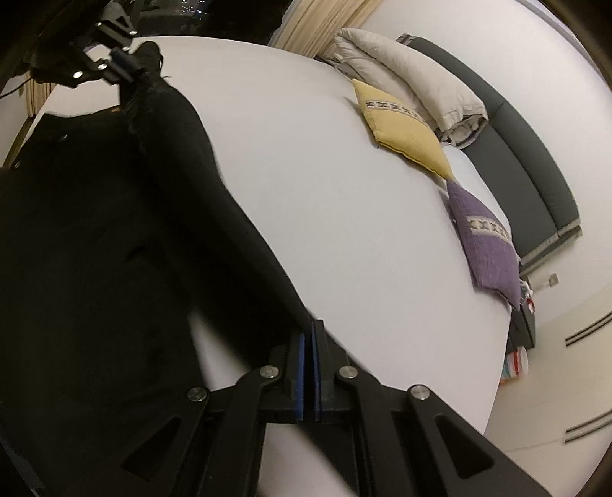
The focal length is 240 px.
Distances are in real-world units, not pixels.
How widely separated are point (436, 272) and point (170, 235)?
46.7 cm

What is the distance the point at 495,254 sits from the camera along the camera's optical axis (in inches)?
21.01

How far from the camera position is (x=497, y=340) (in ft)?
1.62

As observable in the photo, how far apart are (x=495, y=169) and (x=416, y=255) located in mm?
1345

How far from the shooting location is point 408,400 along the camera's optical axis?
60 millimetres

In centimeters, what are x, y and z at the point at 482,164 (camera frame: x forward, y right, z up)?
(111.5, 115.1, 64.9)

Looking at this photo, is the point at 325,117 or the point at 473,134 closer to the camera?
the point at 325,117

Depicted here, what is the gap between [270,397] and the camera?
70 mm

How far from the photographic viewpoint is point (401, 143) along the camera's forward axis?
1.963 ft

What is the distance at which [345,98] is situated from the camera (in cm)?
74.8

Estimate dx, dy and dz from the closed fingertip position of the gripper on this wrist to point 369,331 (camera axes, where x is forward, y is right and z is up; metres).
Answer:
(0.151, 0.078, -0.049)

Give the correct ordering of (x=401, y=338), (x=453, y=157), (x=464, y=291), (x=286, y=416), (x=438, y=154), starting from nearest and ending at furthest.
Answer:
(x=286, y=416) → (x=401, y=338) → (x=464, y=291) → (x=438, y=154) → (x=453, y=157)

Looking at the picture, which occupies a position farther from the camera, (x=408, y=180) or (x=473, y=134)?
(x=473, y=134)

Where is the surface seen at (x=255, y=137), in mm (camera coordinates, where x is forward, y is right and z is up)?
(356, -88, 216)

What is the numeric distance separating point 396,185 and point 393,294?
32.1cm

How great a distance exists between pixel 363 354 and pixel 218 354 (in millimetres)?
168

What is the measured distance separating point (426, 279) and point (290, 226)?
0.921 ft

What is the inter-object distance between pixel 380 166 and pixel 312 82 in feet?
1.65

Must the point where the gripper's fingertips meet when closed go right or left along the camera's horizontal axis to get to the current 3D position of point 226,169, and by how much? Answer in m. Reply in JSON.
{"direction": "left", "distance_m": 0.112}

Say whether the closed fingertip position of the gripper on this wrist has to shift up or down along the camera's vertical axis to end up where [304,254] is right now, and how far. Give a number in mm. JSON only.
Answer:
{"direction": "up", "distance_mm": 47}

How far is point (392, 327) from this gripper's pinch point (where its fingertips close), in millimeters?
216

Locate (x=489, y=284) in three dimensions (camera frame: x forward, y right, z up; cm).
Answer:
(51.0, 51.2, -6.0)

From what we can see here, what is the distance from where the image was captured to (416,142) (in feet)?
2.01

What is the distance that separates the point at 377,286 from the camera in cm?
32.4

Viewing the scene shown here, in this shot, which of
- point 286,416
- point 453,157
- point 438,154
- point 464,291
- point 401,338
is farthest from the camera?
point 453,157

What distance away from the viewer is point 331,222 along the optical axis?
0.34m
